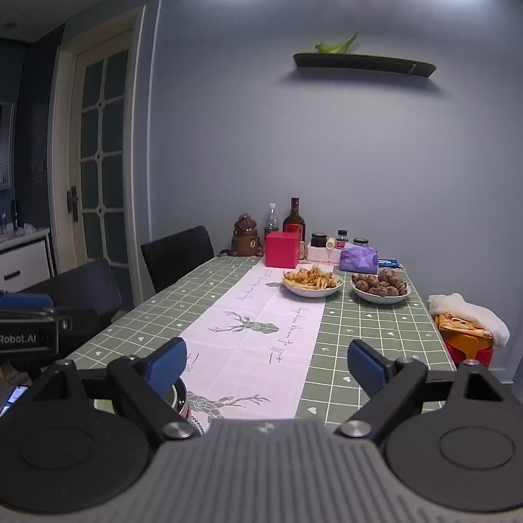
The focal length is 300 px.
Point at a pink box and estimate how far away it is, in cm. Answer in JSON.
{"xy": [283, 246], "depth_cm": 114.1}
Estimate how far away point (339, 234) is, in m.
1.245
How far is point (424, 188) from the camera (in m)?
1.173
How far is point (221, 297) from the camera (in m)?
0.878
